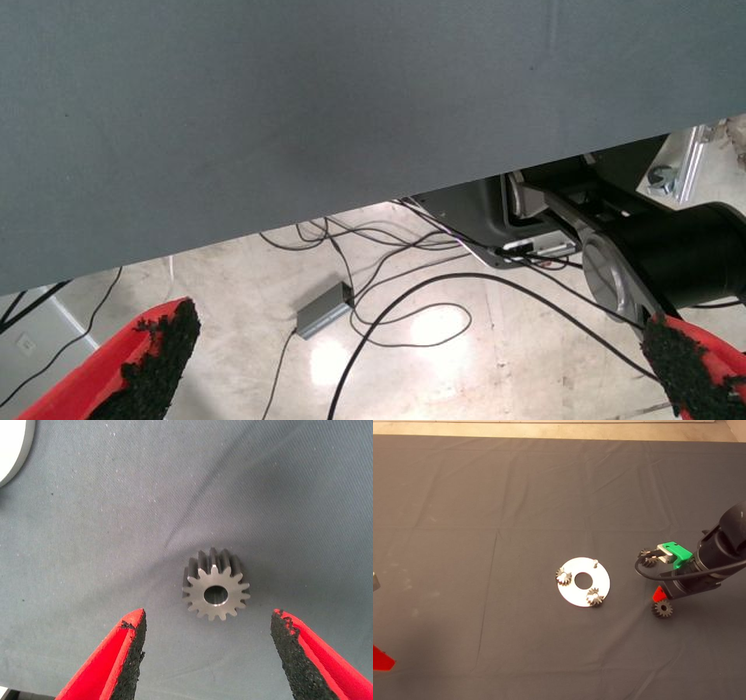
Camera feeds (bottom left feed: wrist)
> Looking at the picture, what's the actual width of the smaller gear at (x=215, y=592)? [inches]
about 1.6 in
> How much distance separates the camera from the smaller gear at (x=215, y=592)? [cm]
about 14.7 cm
